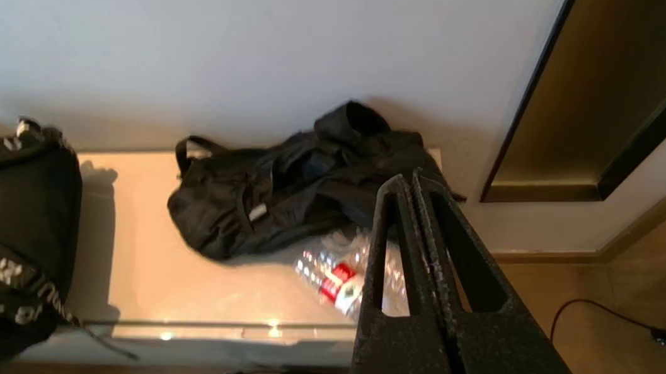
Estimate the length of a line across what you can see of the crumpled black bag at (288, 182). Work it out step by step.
True size ≈ 44.3 cm
Opposite edges: (168, 209), (427, 152)
Size in pixels = √((427 - 168)² + (209 - 152)²) = 265 px
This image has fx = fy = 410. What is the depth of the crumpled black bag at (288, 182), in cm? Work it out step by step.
Depth = focal length × true size / size in pixels = 410 × 44.3 / 265 = 68.5 cm
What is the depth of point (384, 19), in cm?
53.0
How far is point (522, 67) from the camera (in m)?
0.593
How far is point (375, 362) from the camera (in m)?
0.073
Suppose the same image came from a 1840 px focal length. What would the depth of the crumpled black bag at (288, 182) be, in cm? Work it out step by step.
Depth = focal length × true size / size in pixels = 1840 × 44.3 / 265 = 307.6 cm
